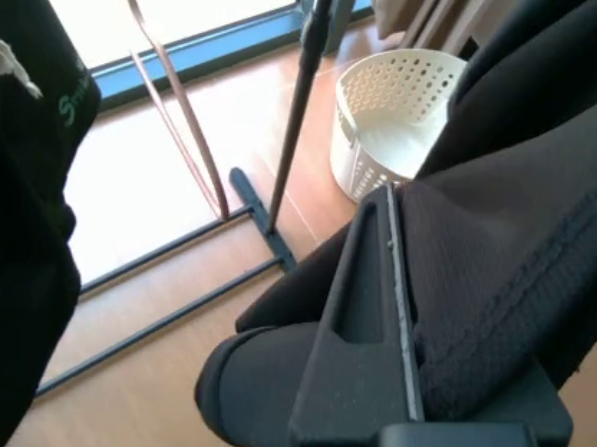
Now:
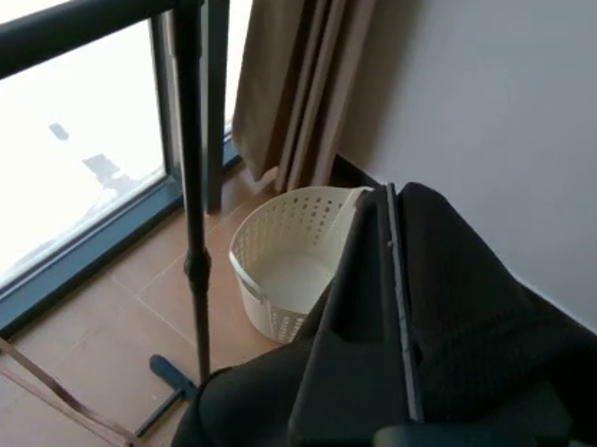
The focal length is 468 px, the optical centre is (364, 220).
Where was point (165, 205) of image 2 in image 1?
[285, 33]
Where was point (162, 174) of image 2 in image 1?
[292, 0]
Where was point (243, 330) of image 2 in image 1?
[323, 176]
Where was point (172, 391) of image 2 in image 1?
[242, 206]
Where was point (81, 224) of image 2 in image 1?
[203, 23]
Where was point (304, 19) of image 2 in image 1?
out of view
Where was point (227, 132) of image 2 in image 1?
out of view
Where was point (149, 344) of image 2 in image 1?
[234, 157]
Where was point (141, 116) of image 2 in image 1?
out of view
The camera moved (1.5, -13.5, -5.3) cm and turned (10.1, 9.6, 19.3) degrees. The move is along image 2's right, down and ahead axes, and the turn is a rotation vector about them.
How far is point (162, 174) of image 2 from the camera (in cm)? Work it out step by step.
In image 1: (292, 0)
Lens distortion: small
Without the rotation = (292, 0) rotated by (-10.1, -9.6, -19.3) degrees = (161, 132)
Disparity in y = 132 - 174 = -42 px
Pixels from centre = 132 - 220 = -88 px
Depth = (focal length * move down - pixels from centre * move ahead) / disparity = (468 * (-13.5) - (-88) * (-5.3)) / (-42) = (-6318 - 466.4) / (-42) = -6784.4 / (-42) = 161.5 cm
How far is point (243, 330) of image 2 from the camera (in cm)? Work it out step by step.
In image 1: (323, 176)
Lens distortion: small
Without the rotation = (323, 176) rotated by (-10.1, -9.6, -19.3) degrees = (244, 287)
Disparity in y = 287 - 330 = -43 px
Pixels from centre = 287 - 220 = 67 px
Depth = (focal length * move down - pixels from centre * move ahead) / disparity = (468 * (-13.5) - 67 * (-5.3)) / (-43) = (-6318 - (-355.1)) / (-43) = -5962.9 / (-43) = 138.7 cm
